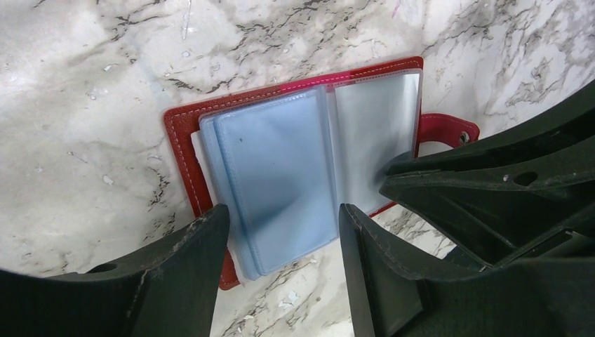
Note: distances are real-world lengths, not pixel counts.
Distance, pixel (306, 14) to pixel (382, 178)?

About 4.6 inches.

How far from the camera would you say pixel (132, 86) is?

The depth is 4.9 inches.

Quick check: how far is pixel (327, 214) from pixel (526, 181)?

Somewhere around 4.1 inches.

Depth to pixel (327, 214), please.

7.6 inches from the camera.

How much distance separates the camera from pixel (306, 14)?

It's roughly 6.1 inches from the lens.

